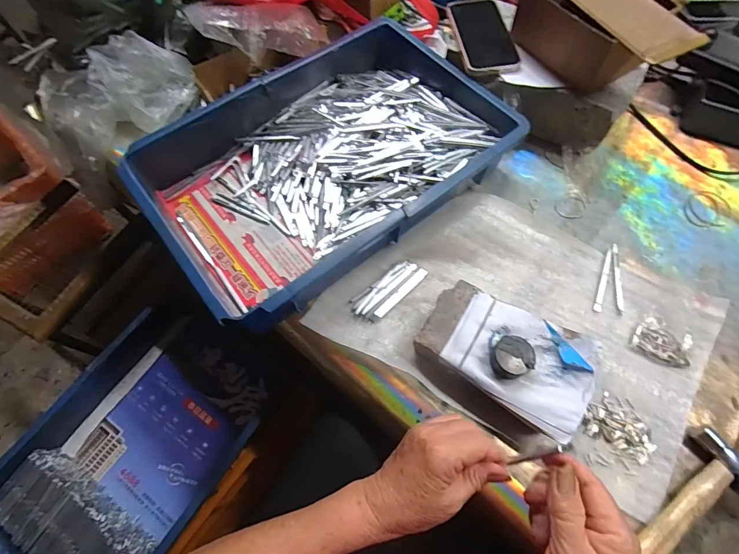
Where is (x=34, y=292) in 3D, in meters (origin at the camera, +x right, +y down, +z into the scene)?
(-0.819, 0.038, 0.939)

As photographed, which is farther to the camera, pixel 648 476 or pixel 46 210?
pixel 46 210

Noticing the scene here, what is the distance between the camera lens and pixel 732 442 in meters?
0.37

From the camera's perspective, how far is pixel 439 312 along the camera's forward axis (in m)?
0.40

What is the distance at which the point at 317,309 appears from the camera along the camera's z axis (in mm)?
440

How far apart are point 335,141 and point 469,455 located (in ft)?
1.31

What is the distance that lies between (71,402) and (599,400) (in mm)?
744

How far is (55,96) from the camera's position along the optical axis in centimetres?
58.5

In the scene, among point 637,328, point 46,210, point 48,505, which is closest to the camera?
point 637,328

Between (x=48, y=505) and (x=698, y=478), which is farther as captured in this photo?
(x=48, y=505)

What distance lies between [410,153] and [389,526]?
40.8 centimetres

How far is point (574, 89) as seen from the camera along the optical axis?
1.557 ft

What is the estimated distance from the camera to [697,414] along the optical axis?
0.39m

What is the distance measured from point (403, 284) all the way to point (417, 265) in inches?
1.36

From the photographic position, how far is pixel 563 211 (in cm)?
49.7

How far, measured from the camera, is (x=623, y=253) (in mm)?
468

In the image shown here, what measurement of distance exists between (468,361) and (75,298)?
28.13 inches

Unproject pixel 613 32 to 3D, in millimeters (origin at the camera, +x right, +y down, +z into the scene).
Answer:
(263, -263, 409)

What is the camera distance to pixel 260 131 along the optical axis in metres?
0.53

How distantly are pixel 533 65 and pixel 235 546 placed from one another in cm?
61.0

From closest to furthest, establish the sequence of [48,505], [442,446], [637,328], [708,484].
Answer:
[442,446]
[708,484]
[637,328]
[48,505]

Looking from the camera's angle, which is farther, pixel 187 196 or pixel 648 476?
pixel 187 196

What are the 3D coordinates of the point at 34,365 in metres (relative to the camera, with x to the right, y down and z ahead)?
(-0.799, 0.213, 0.912)
